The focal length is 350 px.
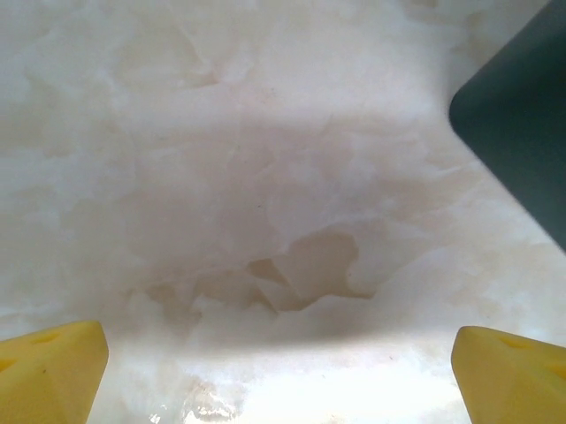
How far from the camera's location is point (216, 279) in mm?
122

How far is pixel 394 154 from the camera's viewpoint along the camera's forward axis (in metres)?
0.13

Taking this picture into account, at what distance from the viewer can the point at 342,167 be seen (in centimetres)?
12.6

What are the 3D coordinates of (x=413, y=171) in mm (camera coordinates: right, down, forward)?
(50, -16, 127)

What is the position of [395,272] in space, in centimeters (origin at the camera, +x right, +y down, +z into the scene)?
(4.3, 2.1, 12.7)

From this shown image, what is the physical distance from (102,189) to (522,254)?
0.16 m

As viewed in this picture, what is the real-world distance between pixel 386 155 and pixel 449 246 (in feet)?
0.14

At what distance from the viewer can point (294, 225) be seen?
4.90 inches

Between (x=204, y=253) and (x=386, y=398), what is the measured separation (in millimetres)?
85

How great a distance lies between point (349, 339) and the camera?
0.413ft

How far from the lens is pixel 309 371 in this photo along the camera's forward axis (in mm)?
125

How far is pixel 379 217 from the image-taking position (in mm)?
127

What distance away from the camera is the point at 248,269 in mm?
123

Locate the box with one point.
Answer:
(522, 115)

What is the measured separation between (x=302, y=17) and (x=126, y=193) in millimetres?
89
